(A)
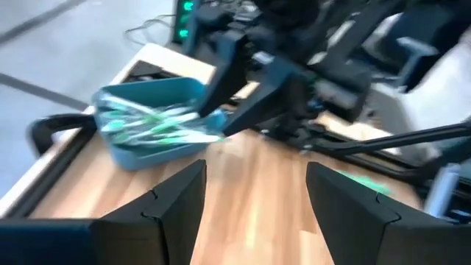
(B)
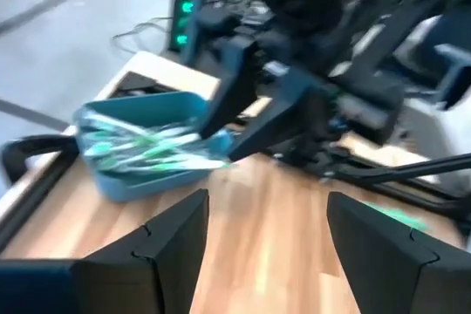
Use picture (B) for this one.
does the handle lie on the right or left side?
left
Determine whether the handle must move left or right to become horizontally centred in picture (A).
right
